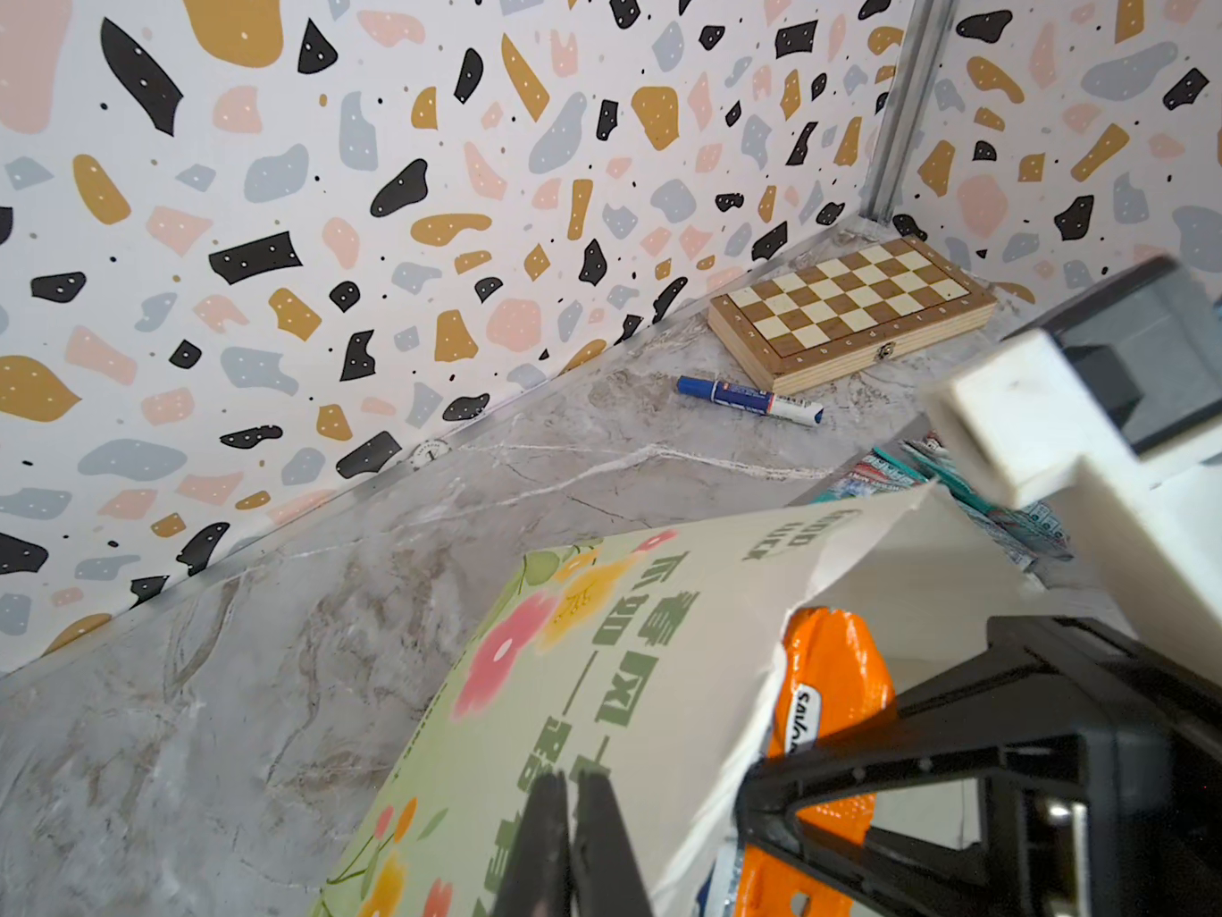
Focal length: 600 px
From one end to the other, the wooden chessboard at (808,325) is roughly 249 millimeters.
